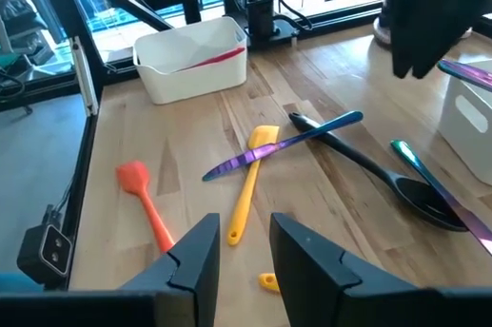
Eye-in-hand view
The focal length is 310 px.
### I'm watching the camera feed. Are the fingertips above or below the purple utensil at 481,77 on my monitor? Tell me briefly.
The fingertips appear below the purple utensil at 481,77 in the photo.

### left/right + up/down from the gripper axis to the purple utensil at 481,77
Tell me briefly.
Shift 0.283 m to the right and 0.034 m up.

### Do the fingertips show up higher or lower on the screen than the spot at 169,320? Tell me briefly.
In the image, the fingertips appear higher than the spot at 169,320.

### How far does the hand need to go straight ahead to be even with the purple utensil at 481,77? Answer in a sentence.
Along the tool axis, the purple utensil at 481,77 sits beyond the tool tip by 0.262 m.

